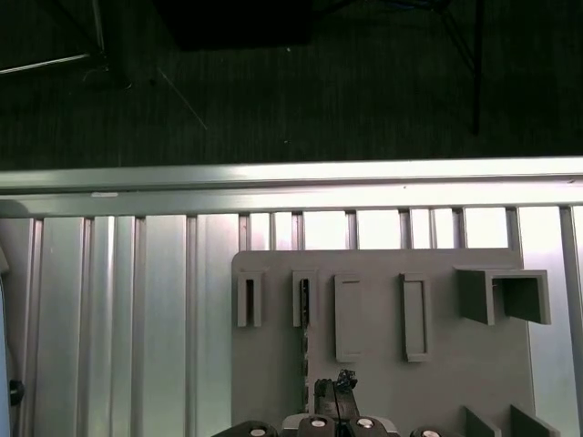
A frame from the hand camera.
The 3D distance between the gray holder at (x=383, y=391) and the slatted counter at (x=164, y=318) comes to 16 cm.
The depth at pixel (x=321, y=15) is 109 cm.
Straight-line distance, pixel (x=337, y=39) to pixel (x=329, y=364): 107 cm.
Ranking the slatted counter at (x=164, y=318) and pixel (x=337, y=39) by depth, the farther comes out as pixel (x=337, y=39).
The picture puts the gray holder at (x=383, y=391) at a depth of 25 cm.
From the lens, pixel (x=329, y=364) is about 25 cm away.
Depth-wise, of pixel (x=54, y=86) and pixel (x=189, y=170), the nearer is pixel (x=189, y=170).
